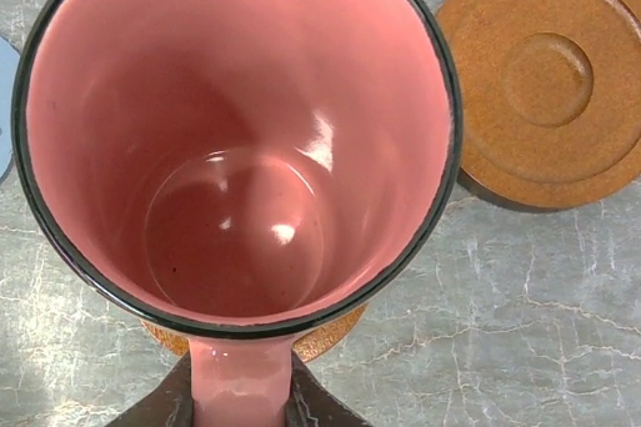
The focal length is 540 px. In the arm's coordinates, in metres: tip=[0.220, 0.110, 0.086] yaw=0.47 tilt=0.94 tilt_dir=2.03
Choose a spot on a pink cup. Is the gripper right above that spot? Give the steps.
Pink cup: pixel (239, 121)
Spot straight below the gripper: (240, 355)
Error right in the image ≈ 0.000 m
Error up in the image ≈ 0.064 m
Image right, in the arm's axes = (cos(yaw), sin(yaw)) = (cos(0.47), sin(0.47)) = (0.892, 0.453)
Image up, in the arm's axes = (-sin(yaw), cos(yaw)) = (-0.453, 0.892)
Move = error right × image right + error up × image up = 0.000 × (0.892, 0.453) + 0.064 × (-0.453, 0.892) = (-0.029, 0.057) m
Target = tip + move = (0.220, 0.110) + (-0.029, 0.057) = (0.191, 0.167) m
Length of the move = √((-0.029)² + 0.057²) = 0.064 m
Lined up (within 0.02 m)? 0.064 ≥ 0.02, so no
